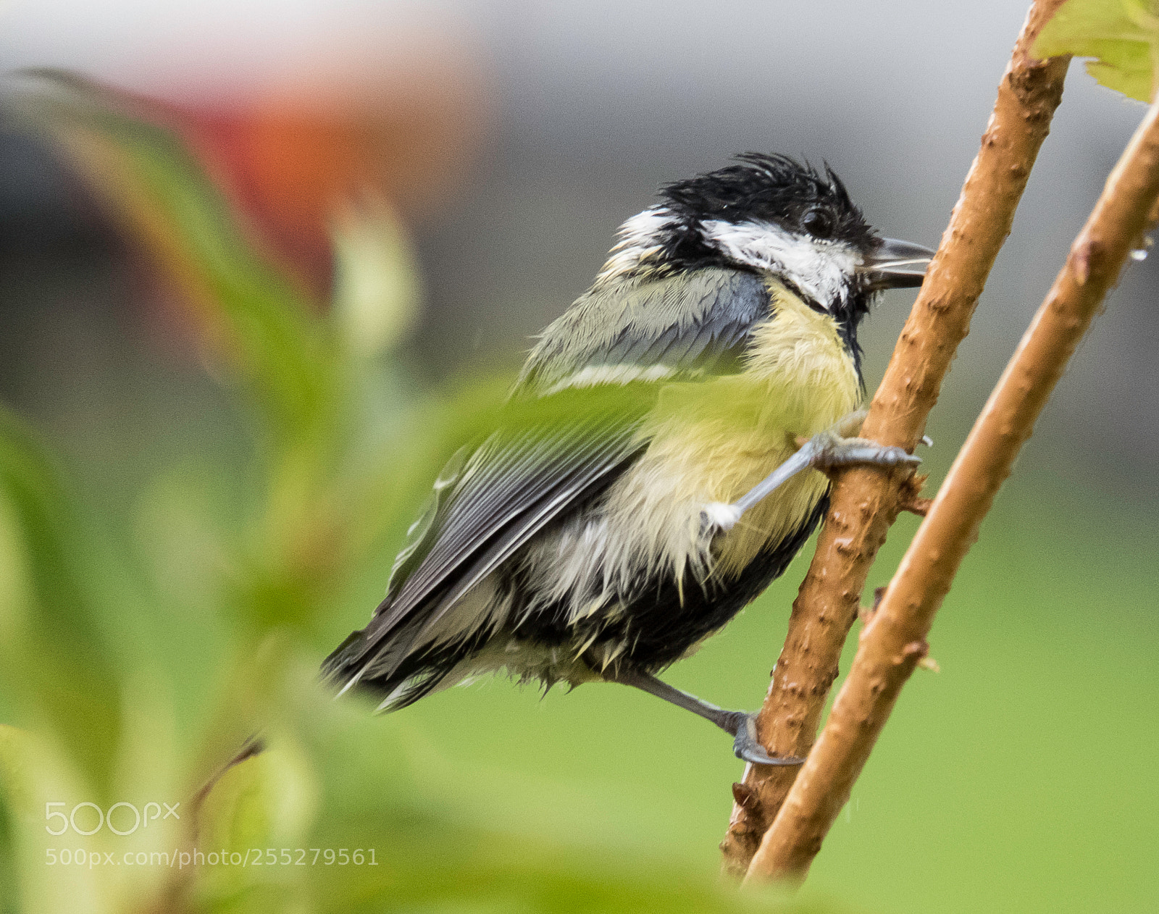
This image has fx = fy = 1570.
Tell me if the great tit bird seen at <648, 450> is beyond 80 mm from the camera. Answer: yes
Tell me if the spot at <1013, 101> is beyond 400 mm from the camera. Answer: no
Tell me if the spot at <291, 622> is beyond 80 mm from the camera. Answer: yes
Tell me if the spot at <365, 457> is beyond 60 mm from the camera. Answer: yes
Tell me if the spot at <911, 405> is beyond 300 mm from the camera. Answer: no
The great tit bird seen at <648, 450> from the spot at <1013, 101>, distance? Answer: 0.069 m
